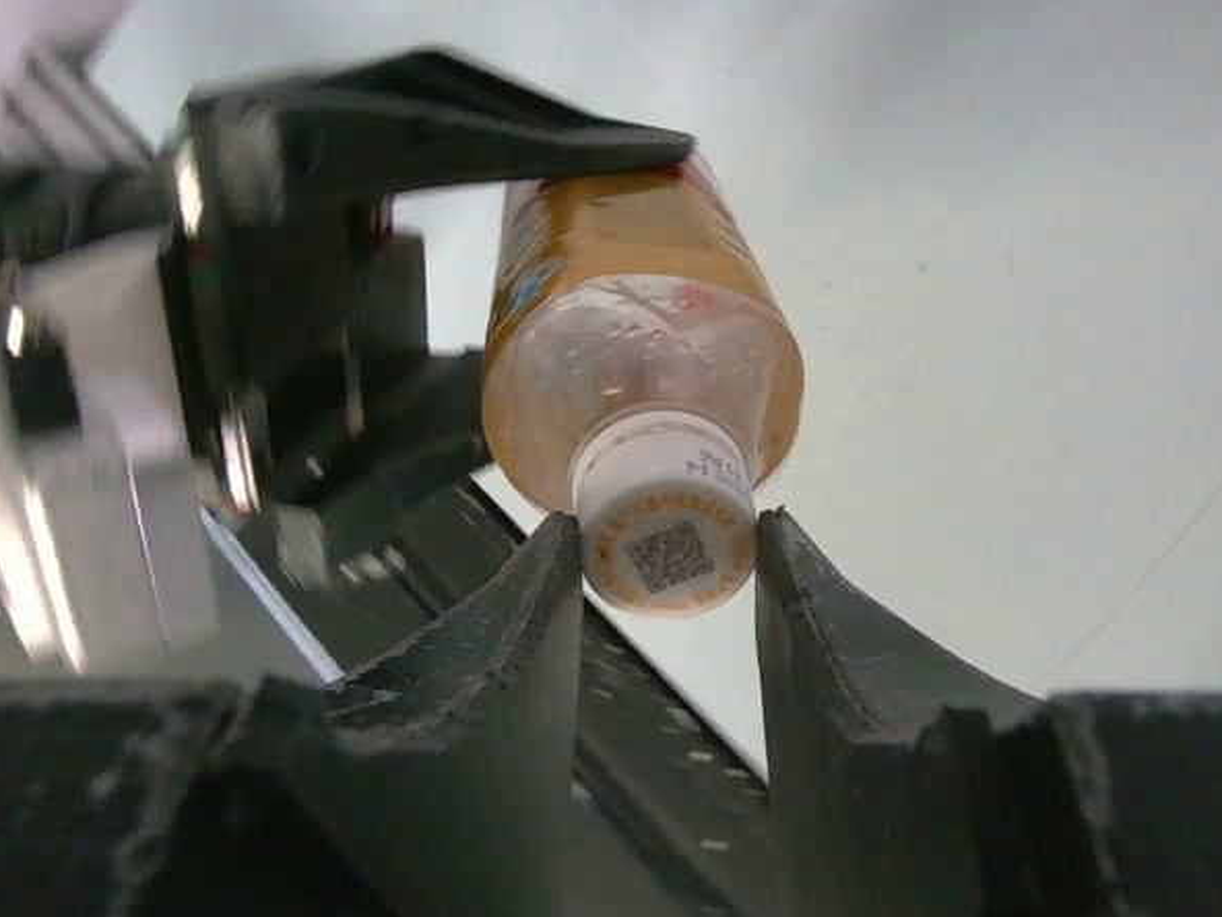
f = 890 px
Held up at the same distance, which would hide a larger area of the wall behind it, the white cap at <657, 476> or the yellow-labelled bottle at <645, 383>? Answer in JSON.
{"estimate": "the yellow-labelled bottle"}

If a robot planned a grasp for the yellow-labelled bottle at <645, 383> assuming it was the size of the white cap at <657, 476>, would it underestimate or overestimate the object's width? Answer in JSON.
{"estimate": "underestimate"}

